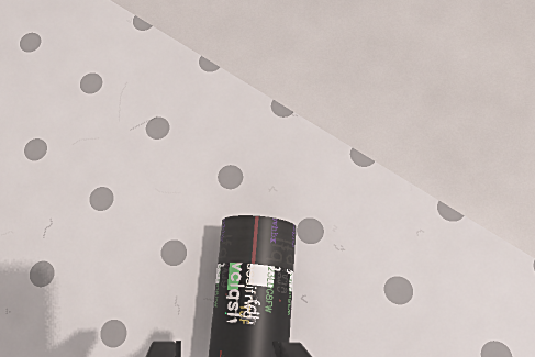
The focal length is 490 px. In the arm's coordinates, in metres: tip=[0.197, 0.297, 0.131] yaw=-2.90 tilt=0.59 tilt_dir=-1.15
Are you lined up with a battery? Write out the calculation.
Battery: at (252, 292)
Spot straight below the gripper: (234, 341)
Gap right in the image ≈ 0.008 m
Gap up in the image ≈ 0.019 m
Image right, in the arm's axes = (cos(yaw), sin(yaw)) = (cos(-2.90), sin(-2.90)) = (-0.971, -0.239)
Image up, in the arm's axes = (-sin(yaw), cos(yaw)) = (0.239, -0.971)
Move = gap right × image right + gap up × image up = 0.008 × (-0.971, -0.239) + 0.019 × (0.239, -0.971) = (-0.003, -0.020) m
Target = tip + move = (0.197, 0.297) + (-0.003, -0.020) = (0.194, 0.277) m
Distance to move = √((-0.003)² + (-0.020)²) = 0.02022 m
Lined up (within 0.02 m)? 0.02022 ≥ 0.02, so no
